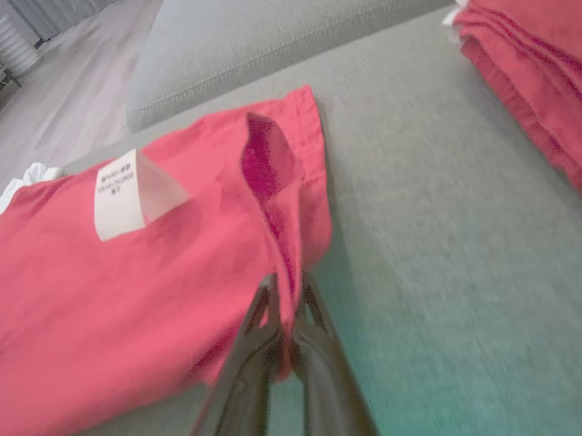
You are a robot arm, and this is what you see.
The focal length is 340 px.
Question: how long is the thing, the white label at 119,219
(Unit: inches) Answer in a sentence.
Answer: The physical length of the white label at 119,219 comes to roughly 1.2 inches.

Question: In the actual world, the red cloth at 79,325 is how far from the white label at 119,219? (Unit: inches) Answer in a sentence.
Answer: Measured in 3D, the distance from the red cloth at 79,325 to the white label at 119,219 is 2.8 inches.

